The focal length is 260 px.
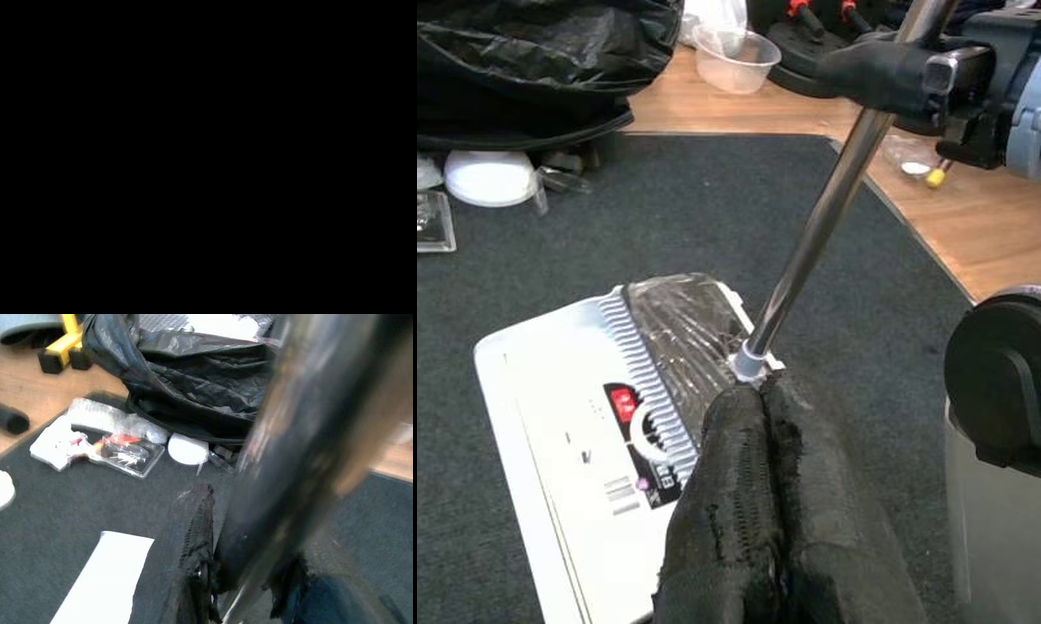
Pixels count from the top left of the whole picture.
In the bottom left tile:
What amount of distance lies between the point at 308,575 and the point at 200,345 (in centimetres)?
46.6

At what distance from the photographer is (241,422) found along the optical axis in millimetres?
498

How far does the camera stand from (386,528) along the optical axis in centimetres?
48.0

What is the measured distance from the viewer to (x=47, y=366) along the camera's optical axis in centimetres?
80.5

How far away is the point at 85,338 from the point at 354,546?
1.999 feet

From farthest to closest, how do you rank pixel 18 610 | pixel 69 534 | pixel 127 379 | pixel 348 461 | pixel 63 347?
1. pixel 63 347
2. pixel 127 379
3. pixel 69 534
4. pixel 18 610
5. pixel 348 461

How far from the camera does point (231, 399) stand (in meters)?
0.497

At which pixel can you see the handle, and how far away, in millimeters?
[303, 411], 49 millimeters

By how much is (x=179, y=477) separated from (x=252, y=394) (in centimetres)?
21.5

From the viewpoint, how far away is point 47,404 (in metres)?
0.701

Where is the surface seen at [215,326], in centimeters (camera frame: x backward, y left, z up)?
(-56.9, -2.2, 30.0)

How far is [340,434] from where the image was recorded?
4.8 centimetres

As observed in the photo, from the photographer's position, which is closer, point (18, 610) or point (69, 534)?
point (18, 610)

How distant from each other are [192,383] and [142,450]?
178mm

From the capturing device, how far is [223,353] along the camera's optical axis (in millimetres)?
459

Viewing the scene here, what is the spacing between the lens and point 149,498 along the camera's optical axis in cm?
48.9

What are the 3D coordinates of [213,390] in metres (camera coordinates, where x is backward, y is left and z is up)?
(-0.496, -0.015, 0.140)

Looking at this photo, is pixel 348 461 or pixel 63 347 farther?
pixel 63 347
